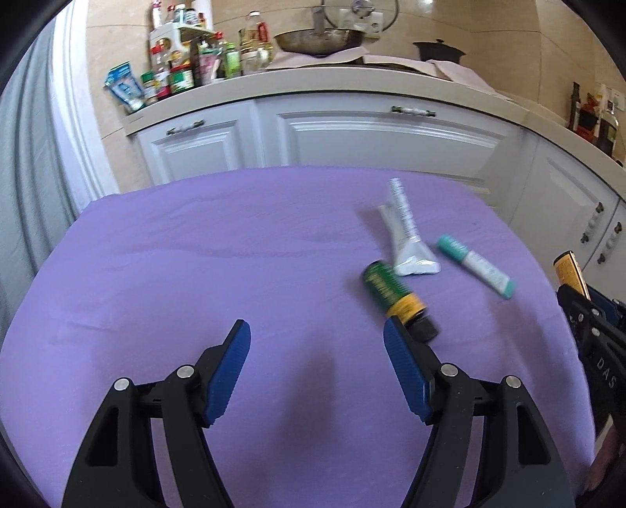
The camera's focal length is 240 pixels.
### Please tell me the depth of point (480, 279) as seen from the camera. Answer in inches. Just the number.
7.1

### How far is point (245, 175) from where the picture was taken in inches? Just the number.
13.2

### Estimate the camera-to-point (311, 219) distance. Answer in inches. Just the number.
9.9

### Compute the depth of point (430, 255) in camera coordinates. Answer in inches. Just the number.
7.6

